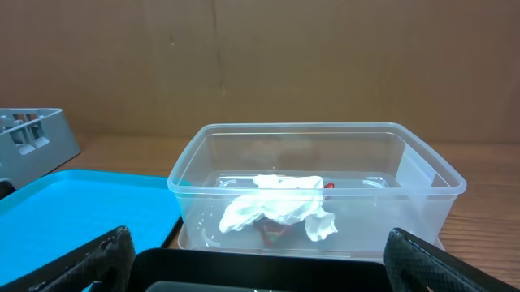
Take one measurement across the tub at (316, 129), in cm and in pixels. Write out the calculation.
True size ~ 29.0 cm
Edge pixels: (174, 192), (463, 192)
Apparent size = 463 - 174 = 289 px
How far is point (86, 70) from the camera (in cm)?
62.8
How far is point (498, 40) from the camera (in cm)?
49.7
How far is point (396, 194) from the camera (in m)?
0.258
